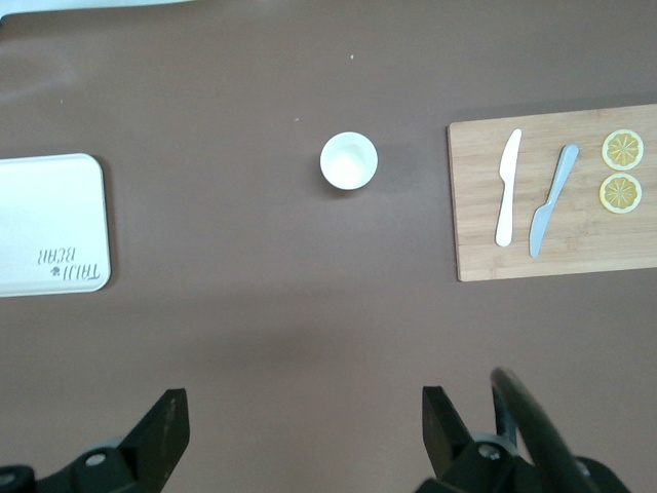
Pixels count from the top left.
1. Answer this for the image: point 58,187 closer to the camera than point 177,425? Answer in JSON.
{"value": false}
2. What distance is point 29,30 from the camera at (cm)? Roughly is fine. Answer in JSON.
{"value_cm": 63}
3. Where along the depth axis is point 282,271, counting from the camera (cm)? Roughly is fine. Answer in JSON.
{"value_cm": 62}
4. Point 58,187 from point 29,30, distance (cm)? Roughly is fine. Answer in JSON.
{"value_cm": 25}
5. From where this photo was taken, how far away is point 459,84 (cm)? Roughly is fine. Answer in JSON.
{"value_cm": 60}
